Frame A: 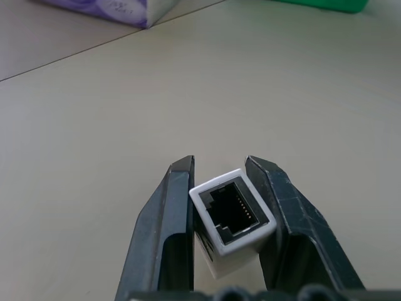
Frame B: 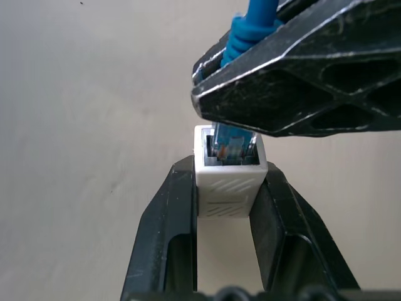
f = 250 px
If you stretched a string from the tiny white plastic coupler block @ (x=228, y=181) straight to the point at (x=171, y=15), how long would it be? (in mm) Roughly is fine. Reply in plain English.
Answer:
Going straight from the tiny white plastic coupler block @ (x=228, y=181) to the point at (x=171, y=15) covers 97 mm.
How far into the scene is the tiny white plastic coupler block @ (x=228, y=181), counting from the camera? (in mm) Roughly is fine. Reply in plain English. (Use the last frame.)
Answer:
From the lens, the tiny white plastic coupler block @ (x=228, y=181) is about 73 mm away.
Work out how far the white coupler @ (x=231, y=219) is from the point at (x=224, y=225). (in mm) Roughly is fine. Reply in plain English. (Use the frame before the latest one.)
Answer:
The Euclidean distance from the white coupler @ (x=231, y=219) to the point at (x=224, y=225) measures 3 mm.
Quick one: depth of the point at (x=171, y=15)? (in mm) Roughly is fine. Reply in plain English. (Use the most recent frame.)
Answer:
The photo places the point at (x=171, y=15) at a depth of 125 mm.
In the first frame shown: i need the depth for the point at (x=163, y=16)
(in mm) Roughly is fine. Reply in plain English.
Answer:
The depth of the point at (x=163, y=16) is 226 mm.
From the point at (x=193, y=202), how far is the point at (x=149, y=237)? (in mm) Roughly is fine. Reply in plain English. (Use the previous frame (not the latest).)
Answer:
The Euclidean distance from the point at (x=193, y=202) to the point at (x=149, y=237) measures 17 mm.
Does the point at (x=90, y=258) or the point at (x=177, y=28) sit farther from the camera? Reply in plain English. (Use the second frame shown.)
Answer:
Seen from the camera, of the point at (x=90, y=258) and the point at (x=177, y=28) the further one is the point at (x=177, y=28).
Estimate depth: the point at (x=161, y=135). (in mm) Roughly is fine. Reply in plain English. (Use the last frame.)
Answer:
The camera is separated from the point at (x=161, y=135) by 105 mm.
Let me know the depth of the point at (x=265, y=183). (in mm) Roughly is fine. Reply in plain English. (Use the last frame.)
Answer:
The range from the camera to the point at (x=265, y=183) is 74 mm.
